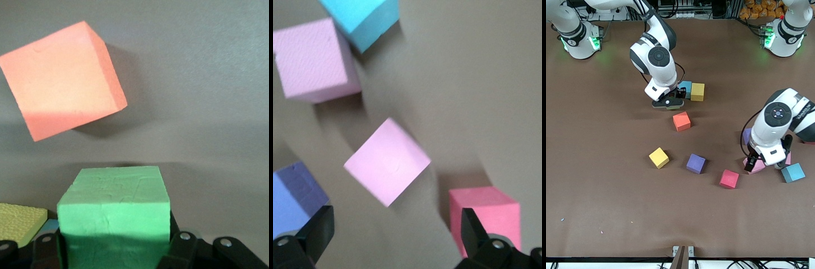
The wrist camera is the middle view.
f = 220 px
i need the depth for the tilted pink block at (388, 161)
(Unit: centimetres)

Around 21.0 centimetres.

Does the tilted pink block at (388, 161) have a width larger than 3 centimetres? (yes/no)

Yes.

